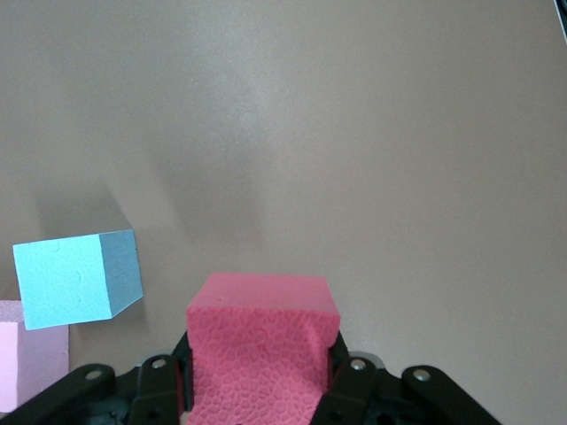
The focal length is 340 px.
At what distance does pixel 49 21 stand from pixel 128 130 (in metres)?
0.109

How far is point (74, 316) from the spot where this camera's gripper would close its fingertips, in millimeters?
154

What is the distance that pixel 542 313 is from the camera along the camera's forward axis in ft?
1.039

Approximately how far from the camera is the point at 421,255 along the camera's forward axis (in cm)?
30.9

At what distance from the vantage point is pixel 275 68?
0.295 m

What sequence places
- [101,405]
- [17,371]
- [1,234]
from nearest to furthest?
[101,405] → [17,371] → [1,234]

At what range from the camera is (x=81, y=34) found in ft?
0.938

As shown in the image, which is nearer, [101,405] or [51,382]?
[101,405]

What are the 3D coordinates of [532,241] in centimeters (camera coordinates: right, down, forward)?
(22.6, 2.3, 31.3)

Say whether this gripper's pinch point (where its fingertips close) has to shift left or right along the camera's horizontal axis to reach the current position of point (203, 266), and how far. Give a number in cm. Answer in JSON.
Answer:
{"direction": "left", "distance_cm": 6.2}

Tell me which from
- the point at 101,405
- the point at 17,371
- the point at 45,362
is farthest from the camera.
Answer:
the point at 45,362

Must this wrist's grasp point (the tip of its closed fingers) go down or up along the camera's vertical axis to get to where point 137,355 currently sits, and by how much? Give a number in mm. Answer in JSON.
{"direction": "down", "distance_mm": 60}

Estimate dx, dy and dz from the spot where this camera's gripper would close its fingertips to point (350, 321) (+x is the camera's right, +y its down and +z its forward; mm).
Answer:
(68, 33, 143)

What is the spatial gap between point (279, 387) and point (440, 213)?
0.765ft

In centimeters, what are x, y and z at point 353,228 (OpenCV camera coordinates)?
(6.0, 1.1, 30.4)

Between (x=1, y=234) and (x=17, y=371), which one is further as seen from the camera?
(x=1, y=234)

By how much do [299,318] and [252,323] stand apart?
0.018 meters

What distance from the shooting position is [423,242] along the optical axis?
0.308 m

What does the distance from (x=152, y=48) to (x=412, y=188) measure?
0.255 m

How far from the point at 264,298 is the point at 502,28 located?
33.0 cm

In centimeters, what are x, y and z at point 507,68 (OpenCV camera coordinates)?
(19.8, -13.3, 30.6)

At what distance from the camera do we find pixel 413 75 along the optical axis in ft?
0.990

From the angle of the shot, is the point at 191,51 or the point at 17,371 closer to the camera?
the point at 17,371

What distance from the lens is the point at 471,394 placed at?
0.316 meters

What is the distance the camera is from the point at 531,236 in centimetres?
31.3

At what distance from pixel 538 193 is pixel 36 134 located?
0.445 metres

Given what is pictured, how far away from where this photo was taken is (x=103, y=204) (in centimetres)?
29.3
